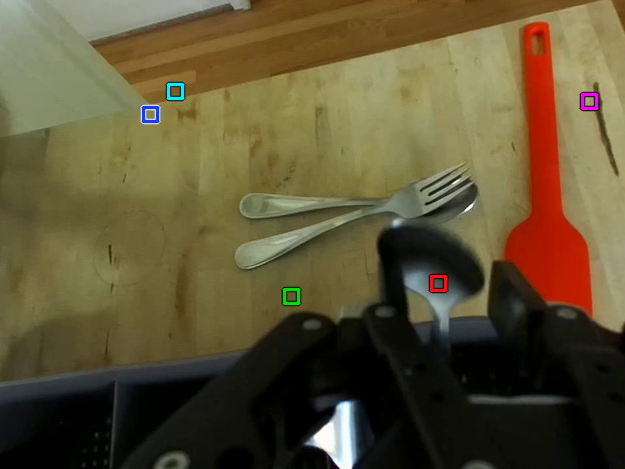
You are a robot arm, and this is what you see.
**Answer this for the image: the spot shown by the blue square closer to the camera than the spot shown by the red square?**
no

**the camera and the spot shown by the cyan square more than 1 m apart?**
yes

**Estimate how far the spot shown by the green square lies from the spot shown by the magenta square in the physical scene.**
about 0.27 m

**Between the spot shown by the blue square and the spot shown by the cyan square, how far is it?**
about 1.34 m

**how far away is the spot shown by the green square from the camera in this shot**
about 0.38 m

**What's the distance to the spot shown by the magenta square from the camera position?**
about 0.36 m

